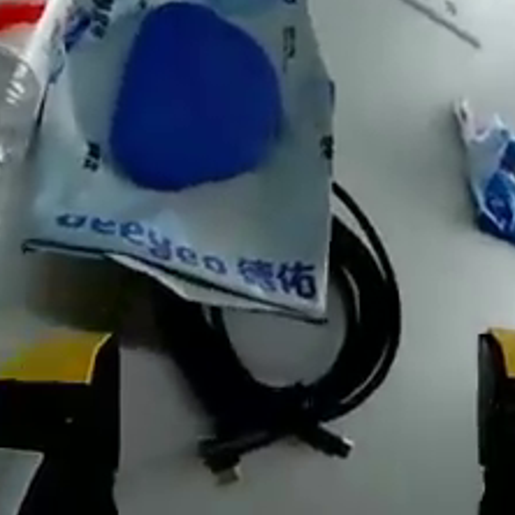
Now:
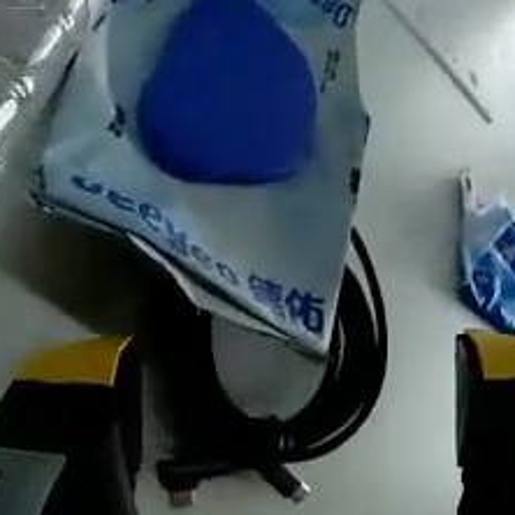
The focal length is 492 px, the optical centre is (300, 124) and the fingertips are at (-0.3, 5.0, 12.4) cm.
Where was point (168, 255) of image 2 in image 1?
[153, 263]
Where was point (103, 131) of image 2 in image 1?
[79, 169]
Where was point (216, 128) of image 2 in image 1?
[184, 135]
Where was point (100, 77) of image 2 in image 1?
[69, 122]
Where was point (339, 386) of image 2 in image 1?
[362, 334]
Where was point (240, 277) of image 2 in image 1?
[228, 265]
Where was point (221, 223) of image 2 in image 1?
[205, 220]
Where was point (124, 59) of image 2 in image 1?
[89, 98]
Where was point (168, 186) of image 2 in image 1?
[150, 200]
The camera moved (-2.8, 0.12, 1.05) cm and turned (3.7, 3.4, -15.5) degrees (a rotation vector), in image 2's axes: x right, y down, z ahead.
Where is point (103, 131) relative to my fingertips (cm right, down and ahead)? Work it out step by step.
Match in image 1: (79, 169)
Lens distortion: too large to triangulate
Depth ≈ 14.4 cm
Right of the camera ≈ -6.1 cm
Down from the camera ≈ 0.2 cm
Offset = (right, down, depth) − fingertips = (-6.1, 0.2, 14.4) − (-0.3, 5.0, 12.4) = (-5.8, -4.8, 2.0) cm
Is that point where the fingertips would close? no
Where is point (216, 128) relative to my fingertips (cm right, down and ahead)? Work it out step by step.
Match in image 1: (184, 135)
Lens distortion: small
With the camera's turn undone = (184, 135) rotated by (-3.7, -3.4, 15.5) degrees = (150, 131)
Shift in x = 150 − 216 = -66 px
Pixels from centre = 150 − 300 = -150 px
Depth = (focal length × move right − pixels from centre × move ahead) ÷ shift = (492 × (-2.8) − (-150) × 1.05) ÷ (-66) = (-1377.6 − (-157.5)) ÷ (-66) = -1220.1 ÷ (-66) = 18.5 cm
Right of the camera = (x − centre x) × depth ÷ focal length = (216 − 300) × 18.5 ÷ 492 = -3.2 cm
Down from the camera = (y − centre y) × depth ÷ focal length = (128 − 124) × 18.5 ÷ 492 = 0.2 cm
Offset = (right, down, depth) − fingertips = (-3.2, 0.2, 18.5) − (-0.3, 5.0, 12.4) = (-2.9, -4.8, 6.1) cm
Is that point where the fingertips would close? no
